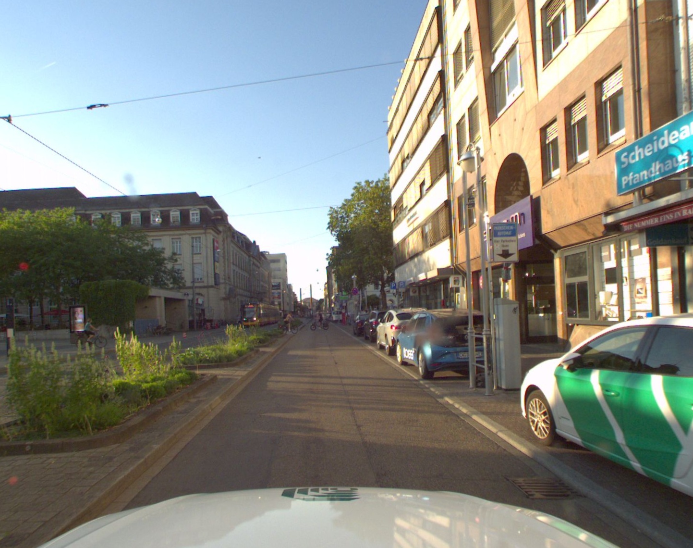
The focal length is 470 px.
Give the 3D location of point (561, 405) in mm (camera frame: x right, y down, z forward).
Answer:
(2175, 1335, 4844)

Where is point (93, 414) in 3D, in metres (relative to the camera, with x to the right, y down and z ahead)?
(-3.10, 1.69, 5.38)

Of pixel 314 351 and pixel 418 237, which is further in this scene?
pixel 418 237

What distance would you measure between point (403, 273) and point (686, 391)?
110ft

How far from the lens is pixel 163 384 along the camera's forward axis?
25.7 ft

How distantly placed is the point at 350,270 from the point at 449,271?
31567 millimetres

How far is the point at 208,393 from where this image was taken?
8206 millimetres

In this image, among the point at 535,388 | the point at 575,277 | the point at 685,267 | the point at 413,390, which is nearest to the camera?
the point at 535,388

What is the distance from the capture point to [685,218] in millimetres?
9638

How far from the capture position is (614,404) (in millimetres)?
3982

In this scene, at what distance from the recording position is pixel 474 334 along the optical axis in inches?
354

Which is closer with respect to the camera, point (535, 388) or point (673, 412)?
point (673, 412)

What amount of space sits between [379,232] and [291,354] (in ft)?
127

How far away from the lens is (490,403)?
7.59 m

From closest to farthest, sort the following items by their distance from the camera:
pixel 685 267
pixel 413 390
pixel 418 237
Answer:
pixel 413 390 → pixel 685 267 → pixel 418 237

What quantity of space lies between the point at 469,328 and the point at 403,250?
27.4 meters

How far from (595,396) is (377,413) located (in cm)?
348

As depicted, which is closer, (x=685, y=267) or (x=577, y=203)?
(x=685, y=267)

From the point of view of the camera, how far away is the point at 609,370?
13.7ft

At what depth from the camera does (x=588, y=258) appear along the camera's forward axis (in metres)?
13.2

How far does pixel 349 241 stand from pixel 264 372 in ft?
162

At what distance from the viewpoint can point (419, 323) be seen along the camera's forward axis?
36.8 feet

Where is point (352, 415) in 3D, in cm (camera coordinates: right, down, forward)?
(8, 210, 690)
